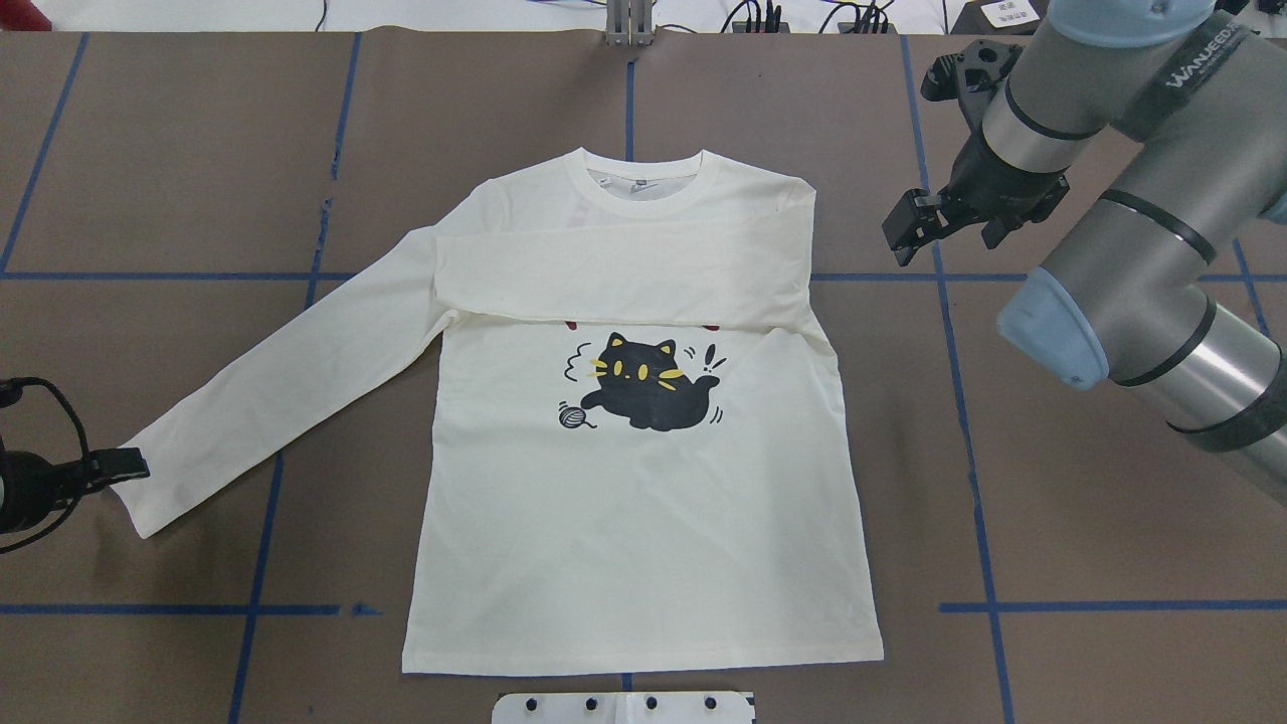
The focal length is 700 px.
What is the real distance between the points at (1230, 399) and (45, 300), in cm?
118.9
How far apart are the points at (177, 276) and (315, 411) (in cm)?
27.1
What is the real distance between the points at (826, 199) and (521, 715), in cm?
71.9
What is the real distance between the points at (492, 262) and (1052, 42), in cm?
64.4
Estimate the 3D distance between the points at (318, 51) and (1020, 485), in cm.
110.7
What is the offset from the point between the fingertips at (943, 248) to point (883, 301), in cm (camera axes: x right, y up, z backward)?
0.7, -3.5, -19.8
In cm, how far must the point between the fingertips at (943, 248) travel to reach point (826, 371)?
21.4
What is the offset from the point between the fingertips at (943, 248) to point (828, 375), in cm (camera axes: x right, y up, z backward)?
-7.4, -12.8, -15.6
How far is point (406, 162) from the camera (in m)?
0.954
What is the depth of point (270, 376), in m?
0.849
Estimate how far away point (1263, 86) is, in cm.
38.9
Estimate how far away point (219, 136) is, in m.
0.972
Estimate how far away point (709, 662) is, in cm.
73.5
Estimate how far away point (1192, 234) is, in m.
0.409
